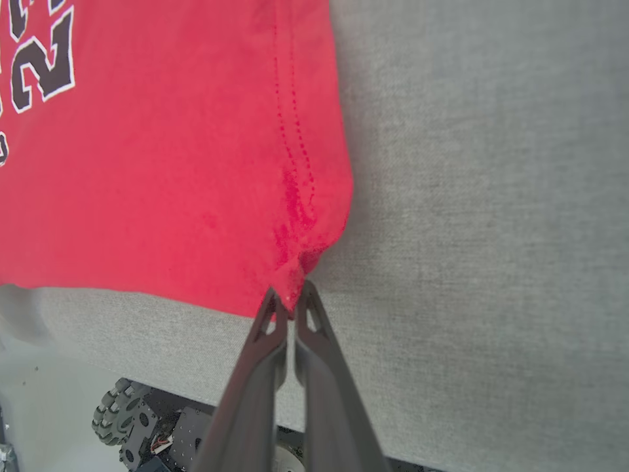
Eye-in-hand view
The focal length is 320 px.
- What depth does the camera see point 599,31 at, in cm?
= 9
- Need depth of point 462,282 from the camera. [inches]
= 4
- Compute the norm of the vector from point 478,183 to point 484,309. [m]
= 0.04
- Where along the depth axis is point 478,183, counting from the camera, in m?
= 0.10
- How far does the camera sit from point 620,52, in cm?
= 9
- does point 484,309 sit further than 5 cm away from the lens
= yes
